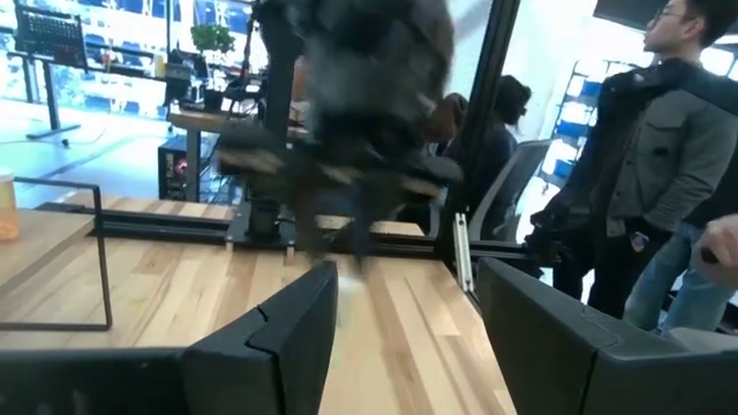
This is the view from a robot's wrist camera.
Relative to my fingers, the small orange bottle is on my left.
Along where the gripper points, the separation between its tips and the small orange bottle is 8 inches.
